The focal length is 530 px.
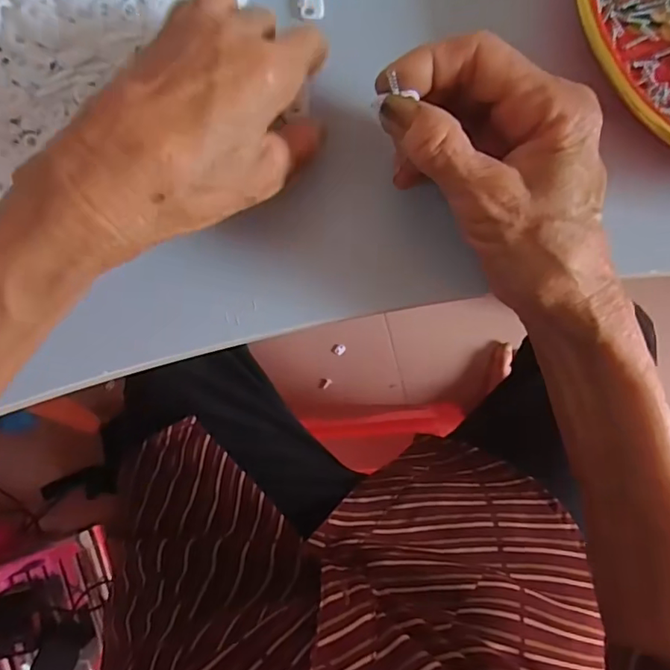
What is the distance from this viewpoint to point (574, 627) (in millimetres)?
367

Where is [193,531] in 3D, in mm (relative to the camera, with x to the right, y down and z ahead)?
(-109, 151, 407)

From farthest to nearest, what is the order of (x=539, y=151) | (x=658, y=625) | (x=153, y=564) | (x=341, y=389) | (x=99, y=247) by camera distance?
1. (x=341, y=389)
2. (x=153, y=564)
3. (x=658, y=625)
4. (x=539, y=151)
5. (x=99, y=247)

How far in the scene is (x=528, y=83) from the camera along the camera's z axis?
201 mm

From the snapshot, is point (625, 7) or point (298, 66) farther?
point (625, 7)

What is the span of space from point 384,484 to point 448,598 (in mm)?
96

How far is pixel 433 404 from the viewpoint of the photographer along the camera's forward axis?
0.96 m

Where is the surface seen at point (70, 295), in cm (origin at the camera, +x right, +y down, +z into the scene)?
(-9.7, -1.5, 19.4)

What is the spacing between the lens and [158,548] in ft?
1.31

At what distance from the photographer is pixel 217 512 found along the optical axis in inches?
16.28

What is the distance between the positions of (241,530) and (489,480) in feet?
0.66

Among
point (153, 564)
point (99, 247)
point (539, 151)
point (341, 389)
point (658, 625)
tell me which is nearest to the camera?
point (99, 247)

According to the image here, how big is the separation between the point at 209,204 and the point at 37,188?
0.192ft

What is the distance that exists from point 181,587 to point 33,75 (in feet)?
1.10

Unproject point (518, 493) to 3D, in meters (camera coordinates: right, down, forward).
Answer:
(0.143, 0.124, 0.421)

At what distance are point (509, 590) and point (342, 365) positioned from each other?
0.62 m

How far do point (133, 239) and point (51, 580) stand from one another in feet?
2.49

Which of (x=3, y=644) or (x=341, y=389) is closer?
(x=3, y=644)

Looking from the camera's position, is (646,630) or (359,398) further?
(359,398)

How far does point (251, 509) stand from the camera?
411mm

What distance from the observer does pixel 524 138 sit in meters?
0.21

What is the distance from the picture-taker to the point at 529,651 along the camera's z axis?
362 millimetres

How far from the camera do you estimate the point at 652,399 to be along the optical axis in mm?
220
